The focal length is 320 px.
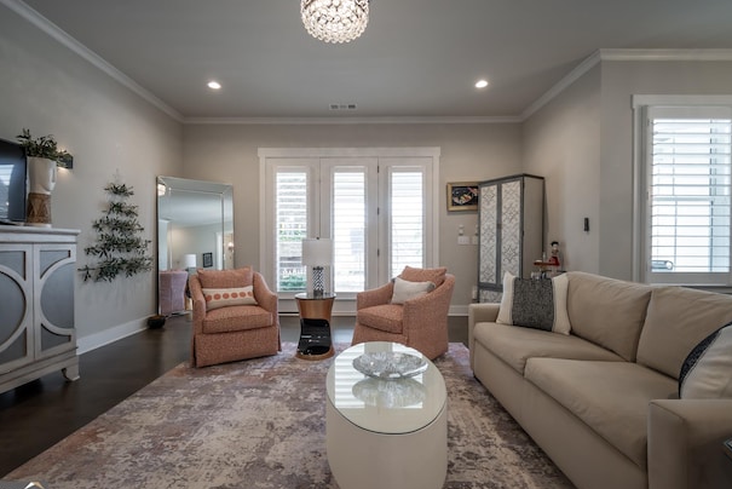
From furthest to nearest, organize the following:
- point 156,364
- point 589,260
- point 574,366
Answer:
1. point 589,260
2. point 156,364
3. point 574,366

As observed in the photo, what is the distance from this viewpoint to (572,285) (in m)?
2.35

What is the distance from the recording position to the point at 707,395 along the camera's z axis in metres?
1.10

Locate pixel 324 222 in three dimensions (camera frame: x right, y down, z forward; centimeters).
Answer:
(-63, -34, 476)

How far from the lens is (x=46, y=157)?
237 centimetres

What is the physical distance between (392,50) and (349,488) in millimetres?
3409

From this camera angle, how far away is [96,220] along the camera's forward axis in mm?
3230

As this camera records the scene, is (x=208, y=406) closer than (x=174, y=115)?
Yes

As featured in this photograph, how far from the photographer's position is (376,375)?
62.2 inches

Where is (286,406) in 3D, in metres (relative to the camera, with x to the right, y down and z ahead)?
(-0.54, 1.08, 2.09)

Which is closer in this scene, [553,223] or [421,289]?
[421,289]

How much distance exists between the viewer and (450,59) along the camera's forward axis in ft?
10.8

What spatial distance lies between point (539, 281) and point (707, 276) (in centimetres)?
217

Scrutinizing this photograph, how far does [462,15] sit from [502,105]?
6.93ft

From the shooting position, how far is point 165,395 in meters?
2.22

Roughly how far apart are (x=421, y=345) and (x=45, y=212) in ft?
10.4

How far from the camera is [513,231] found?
13.6 ft

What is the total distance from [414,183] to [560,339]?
3.19 metres

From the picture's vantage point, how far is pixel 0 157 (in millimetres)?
2224

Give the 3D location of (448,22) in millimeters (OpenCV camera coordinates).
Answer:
(689, -1874, 2715)

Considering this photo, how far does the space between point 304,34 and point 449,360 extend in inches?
128

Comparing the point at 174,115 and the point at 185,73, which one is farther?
the point at 174,115

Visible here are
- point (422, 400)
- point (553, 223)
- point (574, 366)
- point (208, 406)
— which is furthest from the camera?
point (553, 223)
